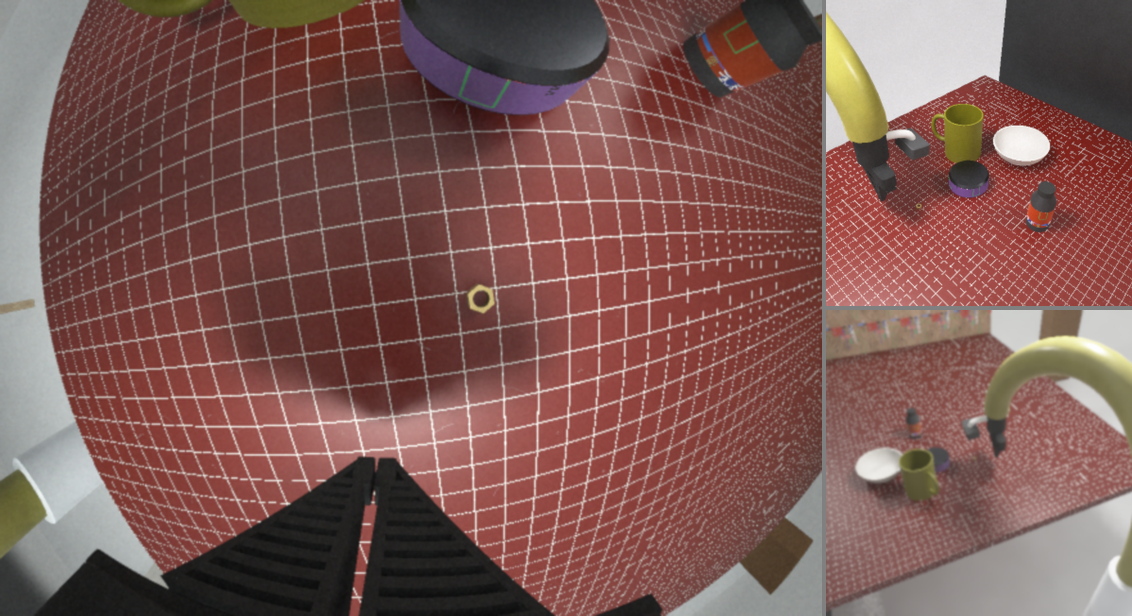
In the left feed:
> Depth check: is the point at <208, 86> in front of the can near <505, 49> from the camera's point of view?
no
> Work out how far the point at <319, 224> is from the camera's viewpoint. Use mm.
119 mm
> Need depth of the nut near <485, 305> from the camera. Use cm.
12.1 cm
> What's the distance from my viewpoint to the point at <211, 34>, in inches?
4.0 in
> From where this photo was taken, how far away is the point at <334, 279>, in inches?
4.8 in
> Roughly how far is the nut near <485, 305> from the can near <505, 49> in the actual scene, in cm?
9.3 cm
